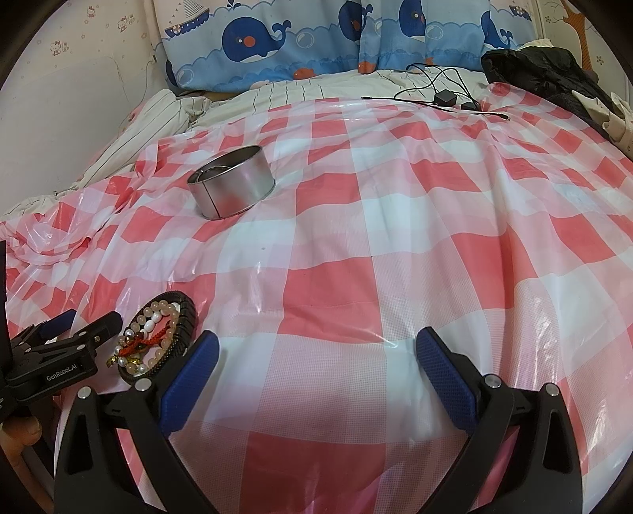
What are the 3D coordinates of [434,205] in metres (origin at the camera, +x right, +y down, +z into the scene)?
(0.088, -0.046, 0.165)

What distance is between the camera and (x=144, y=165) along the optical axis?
1.308ft

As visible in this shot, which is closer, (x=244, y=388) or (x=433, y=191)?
(x=244, y=388)

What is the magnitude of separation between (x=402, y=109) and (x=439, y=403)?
0.486 m

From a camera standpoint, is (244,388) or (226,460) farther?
(244,388)

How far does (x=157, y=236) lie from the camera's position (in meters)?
0.226

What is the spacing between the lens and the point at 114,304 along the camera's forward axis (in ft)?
0.539

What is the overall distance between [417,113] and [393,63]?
1.891ft

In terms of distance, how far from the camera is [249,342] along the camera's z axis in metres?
0.127

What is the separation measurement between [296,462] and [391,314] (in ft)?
0.284

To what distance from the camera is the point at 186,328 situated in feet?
0.439

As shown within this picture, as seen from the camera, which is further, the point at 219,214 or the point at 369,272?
the point at 219,214

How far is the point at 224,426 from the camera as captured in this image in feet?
0.299

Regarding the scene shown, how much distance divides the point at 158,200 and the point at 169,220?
0.050 m

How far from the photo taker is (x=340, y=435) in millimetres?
83

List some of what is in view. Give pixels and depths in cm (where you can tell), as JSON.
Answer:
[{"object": "whale-print pillows", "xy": [297, 44]}, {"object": "charger", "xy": [445, 97], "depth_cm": 45.2}]

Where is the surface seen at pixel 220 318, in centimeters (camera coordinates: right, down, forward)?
(-6.2, 3.3, 14.4)

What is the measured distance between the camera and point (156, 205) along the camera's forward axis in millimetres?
259
